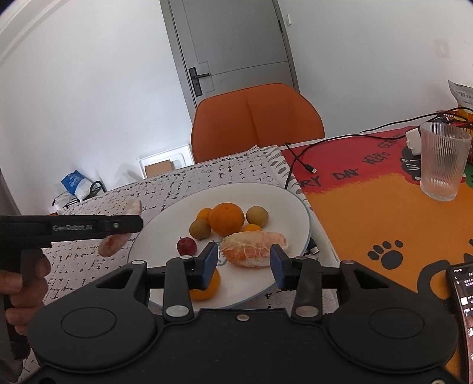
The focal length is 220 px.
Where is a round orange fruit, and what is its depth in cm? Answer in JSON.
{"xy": [225, 218], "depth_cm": 25.4}
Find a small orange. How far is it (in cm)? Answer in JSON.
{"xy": [197, 295], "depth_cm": 17.7}
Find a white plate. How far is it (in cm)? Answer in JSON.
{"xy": [155, 244], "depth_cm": 25.6}
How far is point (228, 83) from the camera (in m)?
1.52
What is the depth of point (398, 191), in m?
0.28
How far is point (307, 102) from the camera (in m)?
0.73
